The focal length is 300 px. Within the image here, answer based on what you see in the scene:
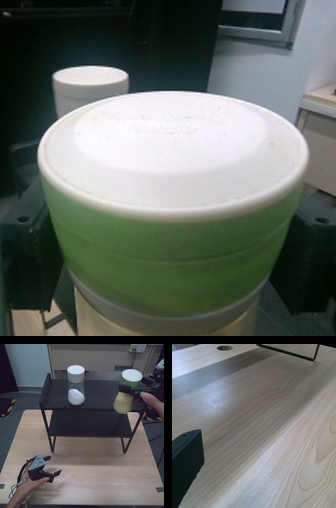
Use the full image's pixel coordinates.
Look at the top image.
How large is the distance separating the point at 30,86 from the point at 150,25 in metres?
0.592

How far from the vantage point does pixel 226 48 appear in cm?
153.2

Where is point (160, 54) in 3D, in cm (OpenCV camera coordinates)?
(-3.7, -50.6, 135.5)

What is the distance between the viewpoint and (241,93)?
1.551m

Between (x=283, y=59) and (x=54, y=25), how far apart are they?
96.6cm

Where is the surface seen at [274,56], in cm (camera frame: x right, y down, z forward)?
(45.3, -47.7, 136.6)

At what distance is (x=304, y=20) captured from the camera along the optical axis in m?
1.238

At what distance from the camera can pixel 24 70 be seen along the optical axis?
1.204m

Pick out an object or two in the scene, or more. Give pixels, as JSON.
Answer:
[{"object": "green lid", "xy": [172, 210]}]

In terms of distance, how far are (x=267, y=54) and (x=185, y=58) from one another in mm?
376

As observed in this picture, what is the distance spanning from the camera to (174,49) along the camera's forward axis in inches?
51.08

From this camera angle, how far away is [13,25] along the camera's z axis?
43.38 inches

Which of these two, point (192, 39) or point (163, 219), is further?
point (192, 39)

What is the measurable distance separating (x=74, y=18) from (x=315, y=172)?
1249mm

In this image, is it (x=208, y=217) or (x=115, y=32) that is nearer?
(x=208, y=217)

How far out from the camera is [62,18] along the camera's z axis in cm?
120.3

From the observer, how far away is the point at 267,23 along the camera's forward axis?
4.400ft

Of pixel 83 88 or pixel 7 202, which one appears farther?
pixel 7 202
